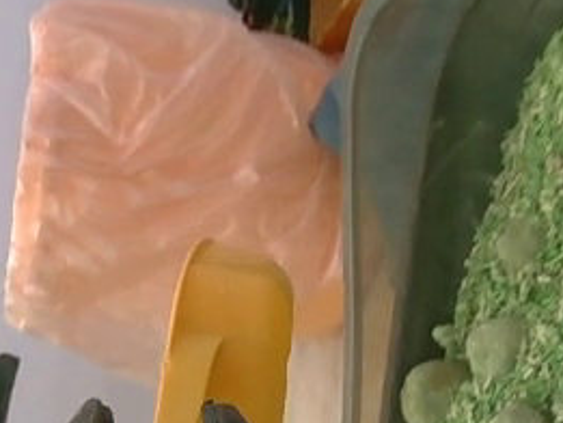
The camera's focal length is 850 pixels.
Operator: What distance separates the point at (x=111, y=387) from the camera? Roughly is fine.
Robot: 0.90 m
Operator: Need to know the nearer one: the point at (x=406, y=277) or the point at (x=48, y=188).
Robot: the point at (x=406, y=277)
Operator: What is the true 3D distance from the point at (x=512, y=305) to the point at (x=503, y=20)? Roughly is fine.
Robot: 0.12 m
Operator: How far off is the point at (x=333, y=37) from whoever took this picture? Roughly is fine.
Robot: 0.64 m
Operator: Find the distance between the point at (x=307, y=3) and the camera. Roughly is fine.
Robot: 0.69 m
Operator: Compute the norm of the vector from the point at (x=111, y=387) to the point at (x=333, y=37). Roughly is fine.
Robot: 0.47 m
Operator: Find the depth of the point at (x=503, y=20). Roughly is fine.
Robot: 0.37 m
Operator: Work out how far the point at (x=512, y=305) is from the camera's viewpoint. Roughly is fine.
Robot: 0.35 m
